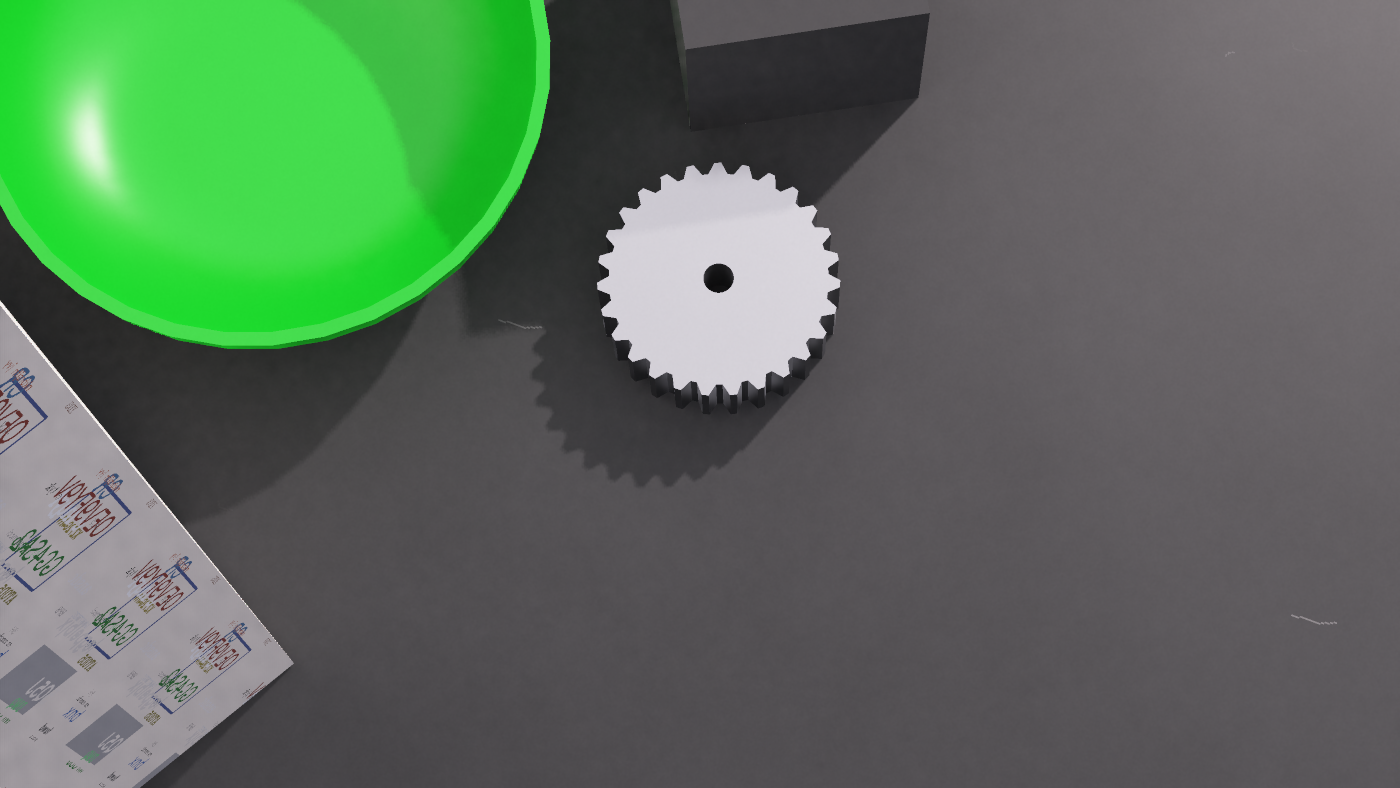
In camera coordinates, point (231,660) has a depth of 26.2 inches.
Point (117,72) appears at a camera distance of 28.9 inches.
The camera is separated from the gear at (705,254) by 27.9 inches.
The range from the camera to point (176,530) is 22.3 inches.
